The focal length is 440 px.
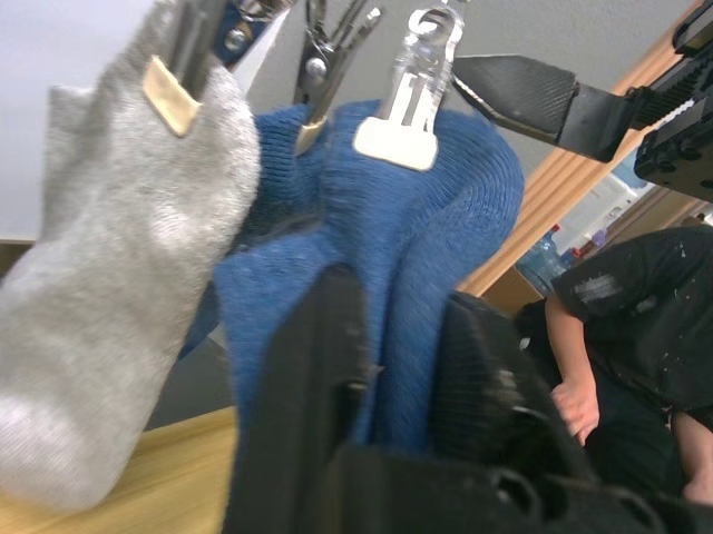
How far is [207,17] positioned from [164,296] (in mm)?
84

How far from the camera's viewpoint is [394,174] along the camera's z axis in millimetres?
104

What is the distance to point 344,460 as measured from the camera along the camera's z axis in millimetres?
54

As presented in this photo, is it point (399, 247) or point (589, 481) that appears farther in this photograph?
point (399, 247)

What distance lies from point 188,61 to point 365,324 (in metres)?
0.102

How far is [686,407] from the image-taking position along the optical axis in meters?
0.841

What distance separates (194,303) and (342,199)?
0.059 metres

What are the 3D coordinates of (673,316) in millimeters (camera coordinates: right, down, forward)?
(620, 91, 844)

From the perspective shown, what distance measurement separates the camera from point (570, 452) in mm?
63

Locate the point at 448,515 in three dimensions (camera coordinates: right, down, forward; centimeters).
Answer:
(1.1, 2.8, 4.9)

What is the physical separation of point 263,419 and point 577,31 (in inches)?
25.61

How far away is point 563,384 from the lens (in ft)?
2.821

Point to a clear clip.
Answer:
[414,83]

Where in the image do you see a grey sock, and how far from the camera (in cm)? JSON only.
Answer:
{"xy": [106, 279], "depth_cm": 14.9}

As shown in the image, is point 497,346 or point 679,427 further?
point 679,427

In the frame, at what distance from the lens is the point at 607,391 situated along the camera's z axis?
0.902 metres

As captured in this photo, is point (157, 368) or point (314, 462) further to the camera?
point (157, 368)

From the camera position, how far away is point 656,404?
86.9 cm

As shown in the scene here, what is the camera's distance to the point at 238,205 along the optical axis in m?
0.118
